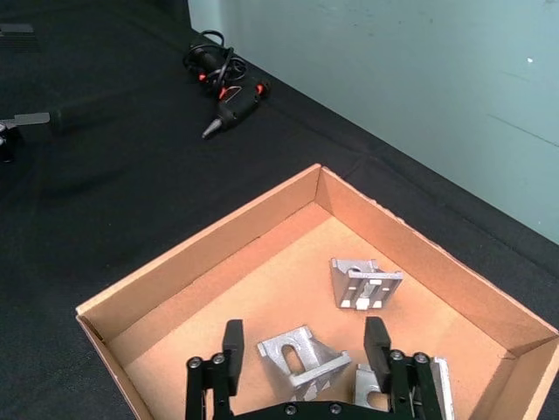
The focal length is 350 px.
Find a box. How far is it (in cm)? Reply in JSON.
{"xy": [257, 267], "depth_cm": 25.8}
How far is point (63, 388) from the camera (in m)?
0.196
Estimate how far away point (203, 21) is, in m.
0.923
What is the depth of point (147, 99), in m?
0.400
